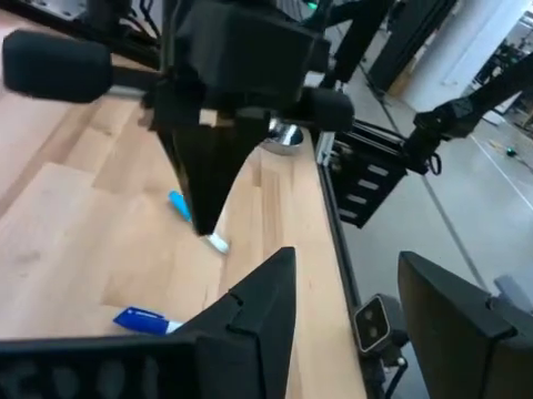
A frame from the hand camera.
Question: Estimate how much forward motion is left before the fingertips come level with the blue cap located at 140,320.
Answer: Approx. 0.127 meters.

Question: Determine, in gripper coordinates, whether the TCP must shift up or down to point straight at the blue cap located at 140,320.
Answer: Down.

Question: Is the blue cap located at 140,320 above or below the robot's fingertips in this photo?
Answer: Below.

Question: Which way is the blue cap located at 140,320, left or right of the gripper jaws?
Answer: Left.

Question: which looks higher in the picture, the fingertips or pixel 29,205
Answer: Pixel 29,205.

